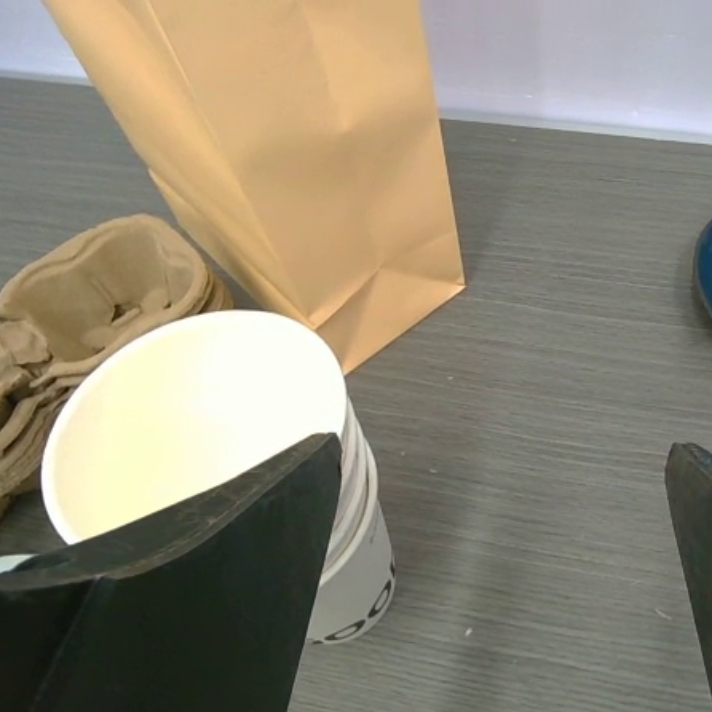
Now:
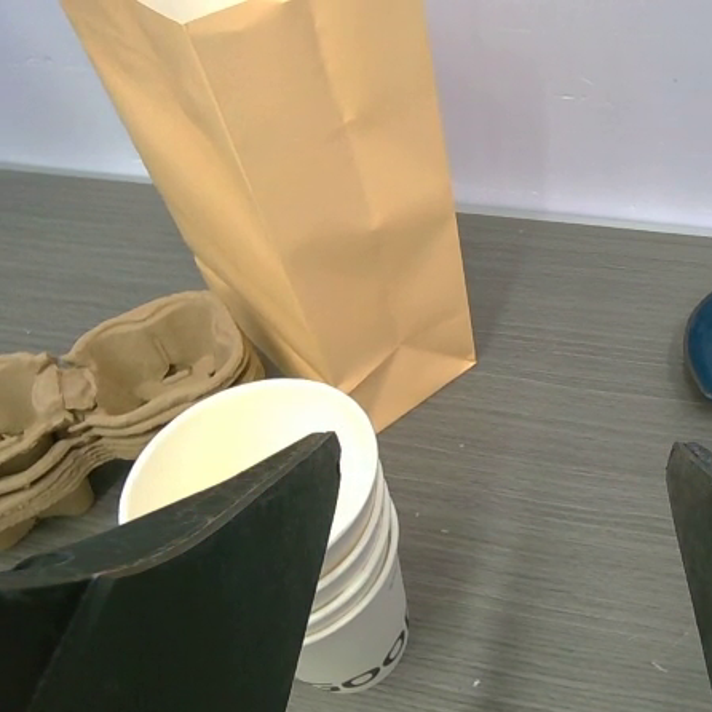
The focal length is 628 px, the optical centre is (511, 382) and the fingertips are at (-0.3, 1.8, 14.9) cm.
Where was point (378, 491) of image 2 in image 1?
[351, 437]
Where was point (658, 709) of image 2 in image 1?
[661, 658]
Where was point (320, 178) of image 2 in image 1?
[274, 69]
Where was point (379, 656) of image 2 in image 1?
[363, 609]
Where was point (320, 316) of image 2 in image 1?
[284, 236]
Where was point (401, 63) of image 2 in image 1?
out of view
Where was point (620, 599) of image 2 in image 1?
[621, 543]
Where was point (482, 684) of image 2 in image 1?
[475, 633]
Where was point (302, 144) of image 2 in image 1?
[248, 24]
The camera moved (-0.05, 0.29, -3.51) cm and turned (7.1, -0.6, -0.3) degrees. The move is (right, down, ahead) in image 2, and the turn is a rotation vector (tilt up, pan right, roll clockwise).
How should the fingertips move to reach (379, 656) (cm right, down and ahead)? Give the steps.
Match in image 1: (363, 609)
Lens distortion: small
With the camera's turn undone = (363, 609) rotated by (-7.1, 0.6, 0.3) degrees = (361, 700)
Parallax in y = 700 − 656 = 44 px
Pixels from centre = 700 − 382 = 318 px
Depth = (focal length × move down − pixels from centre × move ahead) / parallax = (628 × 0.29 − 318 × (-3.51)) / 44 = (182.12 − (-1116.18)) / 44 = 1298.3 / 44 = 29.5 cm
Right of the camera ≈ -6.3 cm
Down from the camera ≈ 13.0 cm
Offset = (right, down, depth) − fingertips = (-6.3, 13.0, 29.5) − (-0.3, 1.8, 14.9) = (-6.0, 11.2, 14.6) cm
Between the fingers? no
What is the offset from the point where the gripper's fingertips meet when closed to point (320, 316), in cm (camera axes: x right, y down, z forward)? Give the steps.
Match in image 1: (284, 236)
Lens distortion: small
With the camera's turn undone = (284, 236) rotated by (-7.1, 0.6, 0.3) degrees = (297, 315)
Parallax in x = 297 − 320 = -23 px
Pixels from centre = 297 − 511 = -214 px
Depth = (focal length × move right − pixels from centre × move ahead) / parallax = (628 × (-0.05) − (-214) × (-3.51)) / (-23) = (-31.4 − 751.14) / (-23) = -782.54 / (-23) = 34.0 cm
Right of the camera = (x − centre x) × depth / focal length = (320 − 511) × 34.0 / 628 = -10.3 cm
Down from the camera = (y − centre y) × depth / focal length = (316 − 382) × 34.0 / 628 = -3.6 cm
Offset = (right, down, depth) − fingertips = (-10.3, -3.6, 34.0) − (-0.3, 1.8, 14.9) = (-10.0, -5.4, 19.1) cm
Between the fingers? no
